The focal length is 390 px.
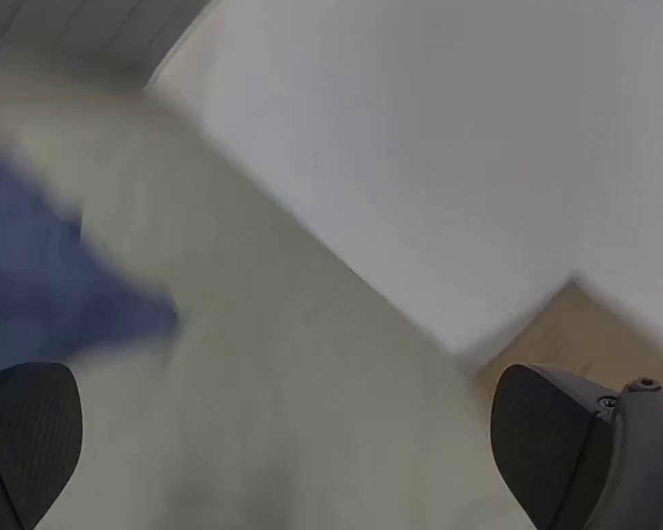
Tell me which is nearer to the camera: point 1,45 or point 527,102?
point 1,45

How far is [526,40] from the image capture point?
93.6 centimetres

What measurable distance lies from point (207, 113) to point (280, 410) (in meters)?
0.985

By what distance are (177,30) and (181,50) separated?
0.393ft

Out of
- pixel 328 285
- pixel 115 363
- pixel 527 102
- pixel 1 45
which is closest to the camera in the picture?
pixel 115 363

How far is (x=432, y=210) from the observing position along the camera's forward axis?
1145 mm

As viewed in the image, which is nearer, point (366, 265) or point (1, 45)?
point (1, 45)

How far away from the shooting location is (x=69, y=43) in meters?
0.577

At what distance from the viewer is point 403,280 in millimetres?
1222

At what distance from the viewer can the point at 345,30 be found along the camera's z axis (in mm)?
995

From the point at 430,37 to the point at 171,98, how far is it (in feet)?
2.810

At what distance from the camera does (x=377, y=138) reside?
1.094m

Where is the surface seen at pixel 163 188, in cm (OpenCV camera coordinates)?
(-33.4, -14.4, 70.8)

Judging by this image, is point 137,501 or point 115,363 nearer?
point 137,501

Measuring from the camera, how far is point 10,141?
442 millimetres

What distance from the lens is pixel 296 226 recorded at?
1044mm

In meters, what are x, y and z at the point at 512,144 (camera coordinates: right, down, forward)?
(0.553, -0.337, 1.049)

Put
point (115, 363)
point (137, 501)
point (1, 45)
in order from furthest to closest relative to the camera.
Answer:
point (1, 45)
point (115, 363)
point (137, 501)

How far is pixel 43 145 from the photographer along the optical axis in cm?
50.0

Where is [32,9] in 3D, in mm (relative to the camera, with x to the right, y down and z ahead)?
(-529, -429, 432)

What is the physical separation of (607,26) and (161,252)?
1.394m

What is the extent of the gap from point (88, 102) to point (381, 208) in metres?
0.874

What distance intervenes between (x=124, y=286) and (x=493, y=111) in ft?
3.471
